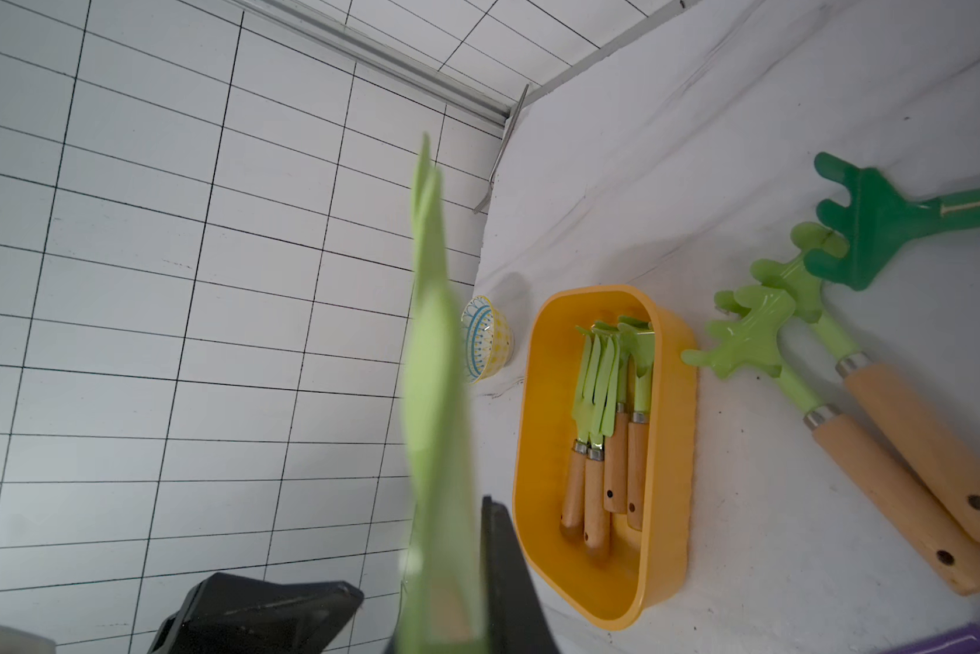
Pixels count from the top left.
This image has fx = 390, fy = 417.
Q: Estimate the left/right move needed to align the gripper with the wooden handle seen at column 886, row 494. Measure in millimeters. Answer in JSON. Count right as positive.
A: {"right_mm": 215}
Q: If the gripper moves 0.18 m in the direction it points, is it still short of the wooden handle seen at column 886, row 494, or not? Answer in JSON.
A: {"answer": false}
